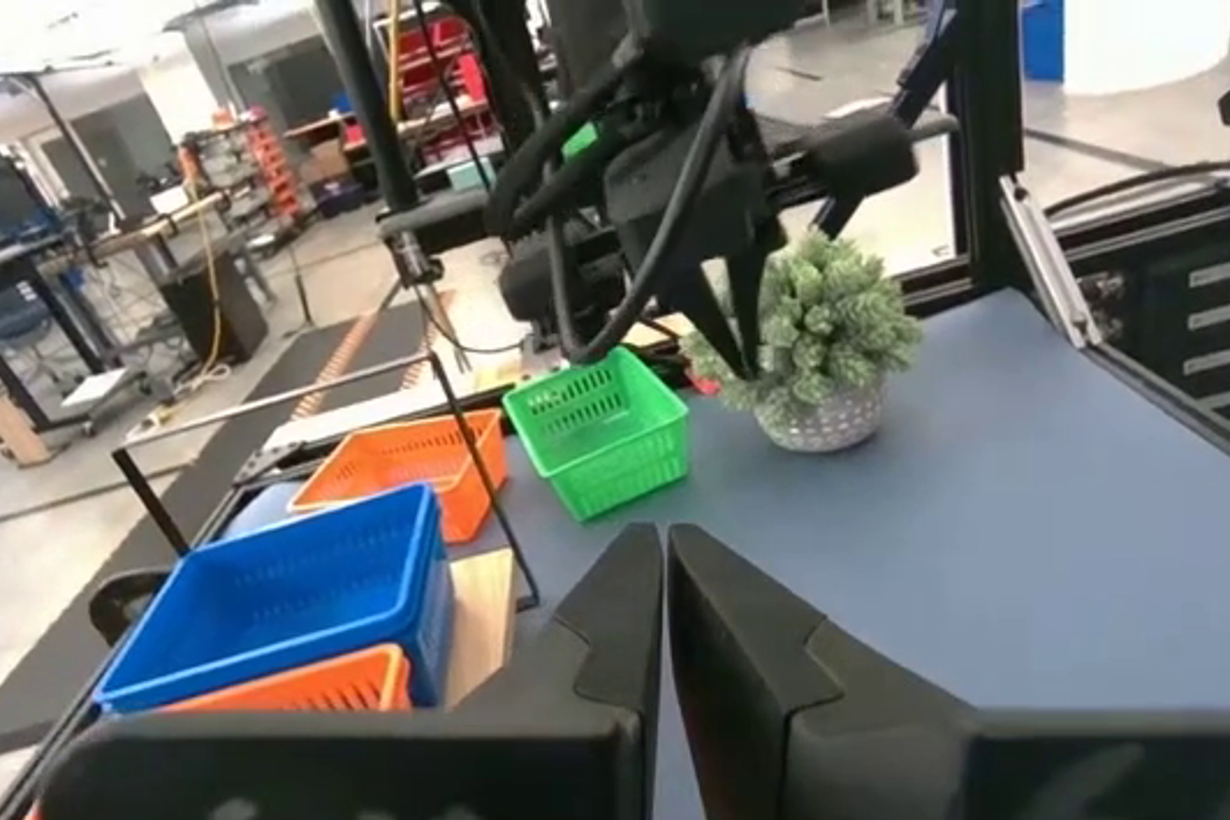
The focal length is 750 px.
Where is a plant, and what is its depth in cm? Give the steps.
Location: (837, 327)
Edges: (700, 377), (894, 284)
Size in pixels = √((894 - 700)² + (377 - 284)²) = 215 px
Actual size ≈ 13.7 cm
Distance = focal length · actual size / size in pixels = 750 · 13.7 / 215 = 47.8 cm
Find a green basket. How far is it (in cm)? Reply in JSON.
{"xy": [596, 415], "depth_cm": 65.3}
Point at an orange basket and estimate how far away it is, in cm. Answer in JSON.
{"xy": [406, 452], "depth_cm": 66.2}
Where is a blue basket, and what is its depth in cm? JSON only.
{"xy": [327, 587], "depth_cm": 43.1}
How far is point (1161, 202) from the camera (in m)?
0.658
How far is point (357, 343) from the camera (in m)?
3.763
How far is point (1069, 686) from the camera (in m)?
0.325
